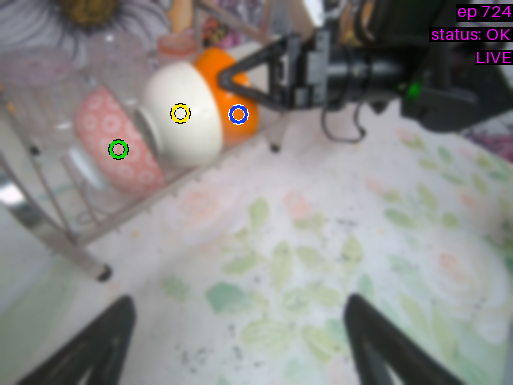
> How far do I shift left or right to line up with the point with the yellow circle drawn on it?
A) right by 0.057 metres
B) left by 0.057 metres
B)
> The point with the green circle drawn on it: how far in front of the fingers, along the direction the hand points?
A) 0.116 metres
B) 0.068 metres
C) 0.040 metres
A)
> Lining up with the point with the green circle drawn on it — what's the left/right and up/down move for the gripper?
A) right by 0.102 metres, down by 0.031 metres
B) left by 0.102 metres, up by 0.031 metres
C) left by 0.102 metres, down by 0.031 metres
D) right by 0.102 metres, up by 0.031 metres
B)
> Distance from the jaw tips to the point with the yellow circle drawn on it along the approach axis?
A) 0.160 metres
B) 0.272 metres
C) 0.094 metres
A)
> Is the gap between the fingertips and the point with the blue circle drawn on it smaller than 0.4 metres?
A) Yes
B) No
A)
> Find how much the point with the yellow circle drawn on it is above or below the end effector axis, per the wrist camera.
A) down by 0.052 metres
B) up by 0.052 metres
B)
